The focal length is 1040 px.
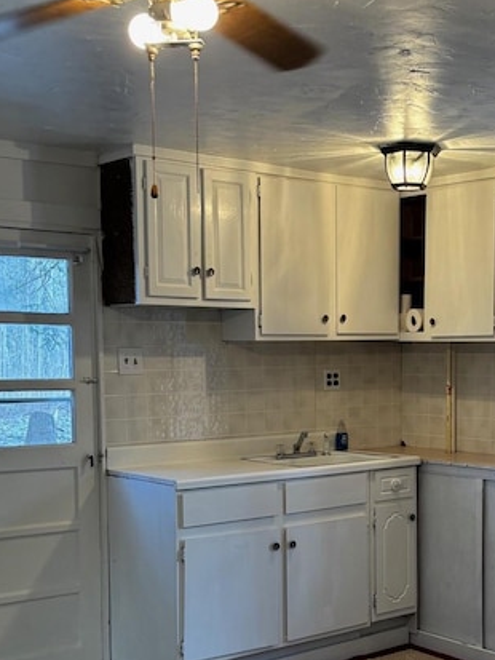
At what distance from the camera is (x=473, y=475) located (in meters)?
4.79

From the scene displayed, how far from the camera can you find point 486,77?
3.34m

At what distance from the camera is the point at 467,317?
509cm

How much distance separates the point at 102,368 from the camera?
15.6 feet

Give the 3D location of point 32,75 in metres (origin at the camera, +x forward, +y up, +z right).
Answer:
(3.41, 0.77, -0.66)

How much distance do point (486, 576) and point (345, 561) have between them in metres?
0.66

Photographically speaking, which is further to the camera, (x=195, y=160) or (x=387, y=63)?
(x=195, y=160)

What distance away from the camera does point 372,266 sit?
533cm

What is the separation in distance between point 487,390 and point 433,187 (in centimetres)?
107

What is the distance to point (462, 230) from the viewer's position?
5.14 metres

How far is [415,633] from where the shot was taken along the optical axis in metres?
5.06

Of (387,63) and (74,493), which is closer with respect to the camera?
(387,63)

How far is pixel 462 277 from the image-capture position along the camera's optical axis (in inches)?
202

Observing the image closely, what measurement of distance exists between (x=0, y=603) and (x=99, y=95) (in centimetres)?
218

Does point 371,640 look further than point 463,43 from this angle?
Yes

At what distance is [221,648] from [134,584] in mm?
482

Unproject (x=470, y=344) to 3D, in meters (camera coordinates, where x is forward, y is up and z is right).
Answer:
(5.45, -0.07, 1.18)

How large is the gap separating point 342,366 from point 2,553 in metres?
2.08

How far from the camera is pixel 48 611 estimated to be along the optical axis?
181 inches

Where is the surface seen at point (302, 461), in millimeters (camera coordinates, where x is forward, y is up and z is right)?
(5007, -636, 266)

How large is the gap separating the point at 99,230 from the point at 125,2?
2.27 m
